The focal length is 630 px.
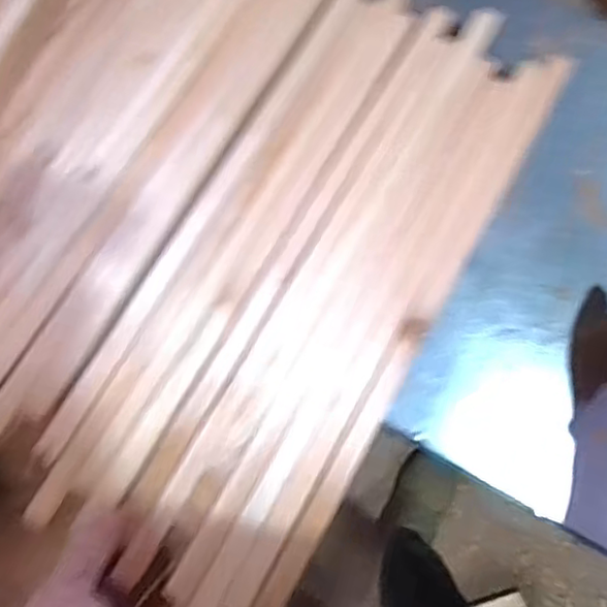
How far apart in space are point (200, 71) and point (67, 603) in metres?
0.407

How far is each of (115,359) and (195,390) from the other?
0.224 feet

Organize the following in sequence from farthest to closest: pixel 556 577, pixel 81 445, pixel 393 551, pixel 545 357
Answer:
pixel 556 577 > pixel 393 551 > pixel 545 357 > pixel 81 445

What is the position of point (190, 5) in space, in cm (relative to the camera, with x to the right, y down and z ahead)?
(-10.2, -26.8, 54.0)

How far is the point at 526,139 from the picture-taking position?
1.732 feet

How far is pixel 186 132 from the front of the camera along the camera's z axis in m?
0.529

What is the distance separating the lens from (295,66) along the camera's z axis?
533 millimetres

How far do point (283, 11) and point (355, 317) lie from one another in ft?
0.914

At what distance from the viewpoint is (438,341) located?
564 mm

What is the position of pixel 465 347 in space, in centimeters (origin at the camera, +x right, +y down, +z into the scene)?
(14.2, 3.6, 56.6)

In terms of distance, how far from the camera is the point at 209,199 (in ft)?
1.717

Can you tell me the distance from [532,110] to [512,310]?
0.176 meters

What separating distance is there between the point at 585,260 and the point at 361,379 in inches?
9.31

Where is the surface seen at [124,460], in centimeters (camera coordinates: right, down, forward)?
(-13.1, 11.2, 49.4)

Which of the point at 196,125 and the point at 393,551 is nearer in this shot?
the point at 196,125

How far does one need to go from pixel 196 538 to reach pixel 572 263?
15.14 inches

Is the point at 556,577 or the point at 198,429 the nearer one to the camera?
the point at 198,429

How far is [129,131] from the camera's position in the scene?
1.741 ft

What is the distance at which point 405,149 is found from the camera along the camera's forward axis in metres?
0.528

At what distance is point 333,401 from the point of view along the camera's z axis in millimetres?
507

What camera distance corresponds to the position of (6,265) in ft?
1.700

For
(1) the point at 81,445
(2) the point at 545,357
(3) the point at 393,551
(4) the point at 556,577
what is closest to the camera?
(1) the point at 81,445

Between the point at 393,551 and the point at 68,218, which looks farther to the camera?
the point at 393,551
